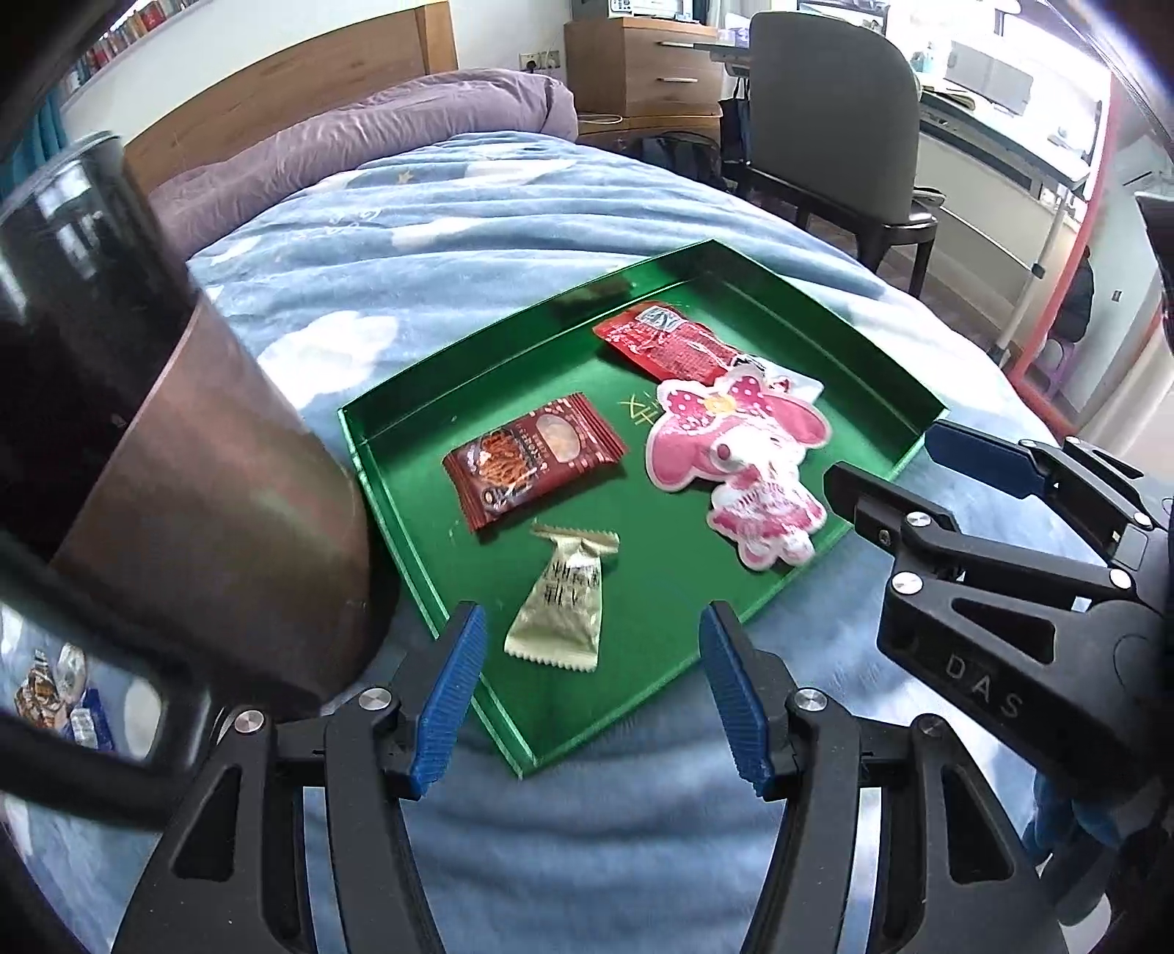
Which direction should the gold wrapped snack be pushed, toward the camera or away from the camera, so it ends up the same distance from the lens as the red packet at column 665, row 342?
away from the camera
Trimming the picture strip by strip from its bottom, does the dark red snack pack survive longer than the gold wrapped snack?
yes
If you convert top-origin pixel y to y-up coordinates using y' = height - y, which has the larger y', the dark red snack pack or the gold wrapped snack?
the dark red snack pack
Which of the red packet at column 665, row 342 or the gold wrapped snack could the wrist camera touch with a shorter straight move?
the gold wrapped snack
